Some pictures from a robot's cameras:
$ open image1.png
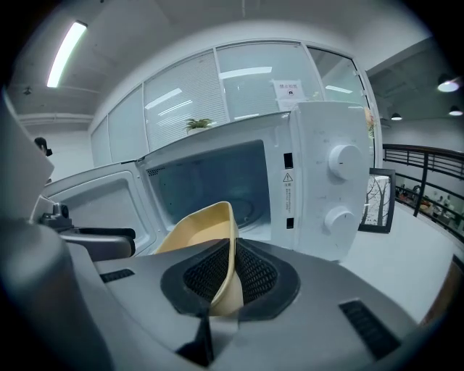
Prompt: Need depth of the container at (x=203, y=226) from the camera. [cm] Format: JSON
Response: {"estimate_cm": 19.7}

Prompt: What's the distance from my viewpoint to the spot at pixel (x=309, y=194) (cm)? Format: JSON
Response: {"estimate_cm": 12.1}

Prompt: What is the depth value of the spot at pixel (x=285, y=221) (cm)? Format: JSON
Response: {"estimate_cm": 16.8}

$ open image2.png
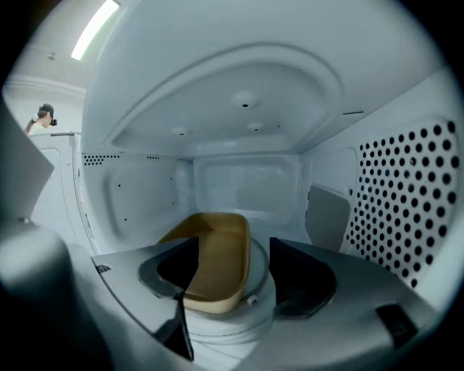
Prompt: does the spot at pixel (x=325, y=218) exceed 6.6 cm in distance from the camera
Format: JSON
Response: {"estimate": true}

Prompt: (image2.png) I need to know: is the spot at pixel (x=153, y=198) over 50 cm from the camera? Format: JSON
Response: {"estimate": false}

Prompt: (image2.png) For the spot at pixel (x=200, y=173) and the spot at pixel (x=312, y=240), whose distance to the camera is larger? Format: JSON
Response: {"estimate": "spot at pixel (x=200, y=173)"}

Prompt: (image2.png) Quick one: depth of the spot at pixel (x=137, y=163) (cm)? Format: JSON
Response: {"estimate_cm": 16.8}

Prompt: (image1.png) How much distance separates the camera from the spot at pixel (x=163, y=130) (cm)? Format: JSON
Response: {"estimate_cm": 111.1}

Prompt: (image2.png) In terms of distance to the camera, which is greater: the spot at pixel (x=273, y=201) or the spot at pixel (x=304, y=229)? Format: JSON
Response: {"estimate": "spot at pixel (x=273, y=201)"}

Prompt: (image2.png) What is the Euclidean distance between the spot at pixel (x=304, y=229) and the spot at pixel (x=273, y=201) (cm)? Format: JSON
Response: {"estimate_cm": 10.7}

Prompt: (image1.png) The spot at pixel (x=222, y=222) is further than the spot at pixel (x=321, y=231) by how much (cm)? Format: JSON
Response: {"estimate_cm": 6.8}

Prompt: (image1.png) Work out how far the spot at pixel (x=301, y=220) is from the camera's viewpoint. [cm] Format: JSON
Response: {"estimate_cm": 14.4}

